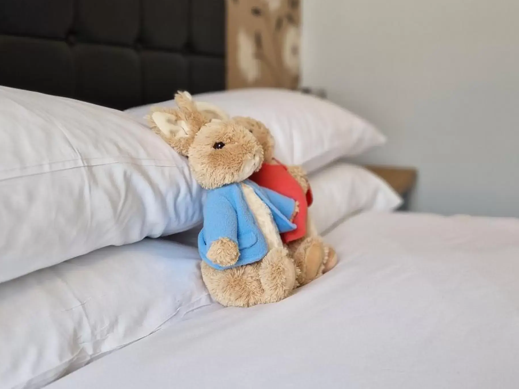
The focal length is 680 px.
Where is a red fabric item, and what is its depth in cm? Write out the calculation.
Location: (288, 189)
Endpoints: (268, 163), (305, 235)
Size in pixels = √((305 - 268)² + (235 - 163)²) = 81 px
Actual size ≈ 10.0 cm
Depth = focal length × actual size / size in pixels = 680 × 10.0 / 81 = 84.0 cm
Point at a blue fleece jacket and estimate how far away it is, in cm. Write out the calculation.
Location: (241, 221)
Endpoints: (198, 237), (294, 202)
Size in pixels = √((294 - 198)² + (237 - 202)²) = 102 px
Actual size ≈ 10.9 cm
Depth = focal length × actual size / size in pixels = 680 × 10.9 / 102 = 72.7 cm
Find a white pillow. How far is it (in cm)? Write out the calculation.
Location: (294, 124)
Endpoints: (127, 111), (384, 142)
Size in pixels = √((384 - 127)² + (142 - 111)²) = 259 px
Actual size ≈ 39.6 cm
Depth = focal length × actual size / size in pixels = 680 × 39.6 / 259 = 104.0 cm
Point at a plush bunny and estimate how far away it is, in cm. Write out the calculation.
Location: (233, 207)
Endpoints: (185, 92), (269, 301)
Size in pixels = √((269 - 185)² + (301 - 92)²) = 225 px
Actual size ≈ 24.3 cm
Depth = focal length × actual size / size in pixels = 680 × 24.3 / 225 = 73.4 cm
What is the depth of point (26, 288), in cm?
58.6
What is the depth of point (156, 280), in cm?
68.5
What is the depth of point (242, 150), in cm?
75.1
